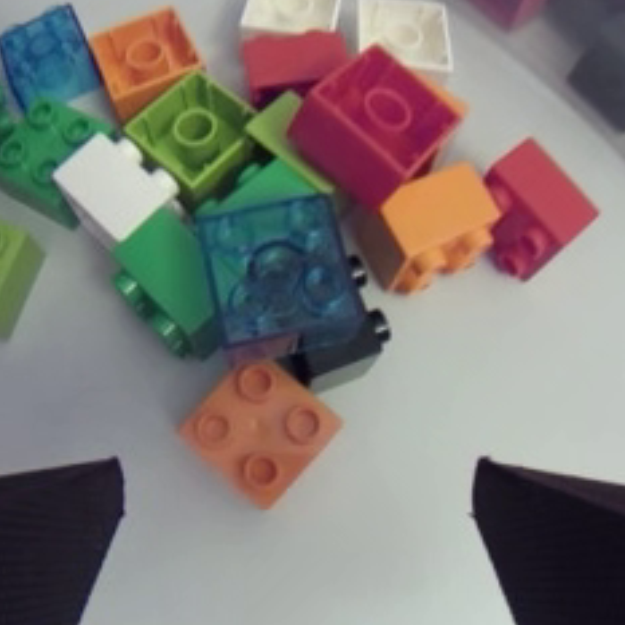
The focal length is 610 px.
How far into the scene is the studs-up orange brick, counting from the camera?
Close to 15.4cm.

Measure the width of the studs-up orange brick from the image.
Around 3.2cm across.

